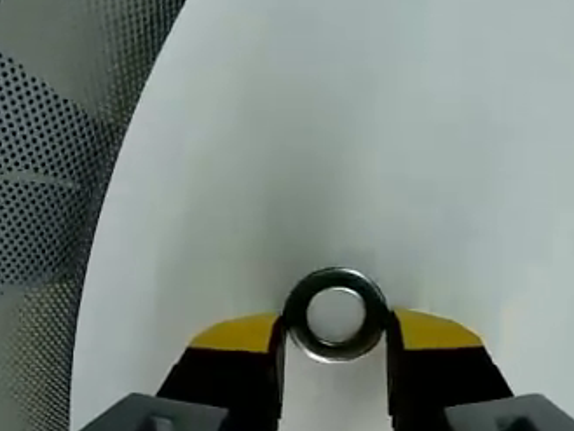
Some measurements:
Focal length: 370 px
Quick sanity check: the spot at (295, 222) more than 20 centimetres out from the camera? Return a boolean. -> False
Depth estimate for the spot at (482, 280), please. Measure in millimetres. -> 125 millimetres
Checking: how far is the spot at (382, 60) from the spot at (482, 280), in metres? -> 0.093 metres
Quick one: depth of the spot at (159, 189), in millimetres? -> 139 millimetres
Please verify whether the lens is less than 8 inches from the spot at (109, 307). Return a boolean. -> True
